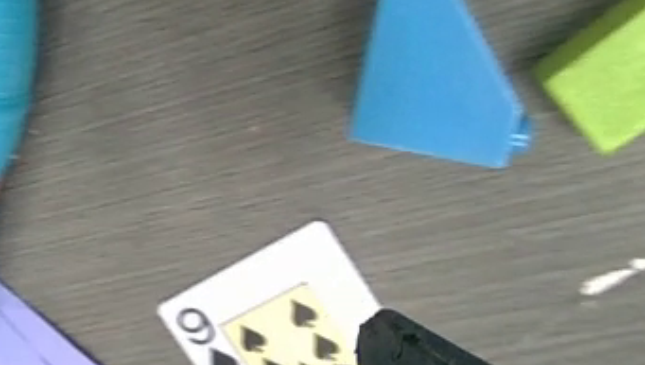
[request] The spot at pixel (488,174) is how far from the camera, in inches?
[reply] 9.8
[request] Determine whether the spot at pixel (435,186) is positioned at a distance of less than 20 in from the camera.
[reply] Yes
[request] Say the depth of the spot at pixel (129,33). I need it in inches.
[reply] 9.5
[request] Depth to the spot at pixel (29,263), please. I need it in inches.
[reply] 10.4
[request] How much distance separates the camera from the spot at pixel (505,180), in inches?
[reply] 9.9
[request] Compute the depth of the spot at pixel (375,171) in camera coordinates. I need it in inches.
[reply] 9.9
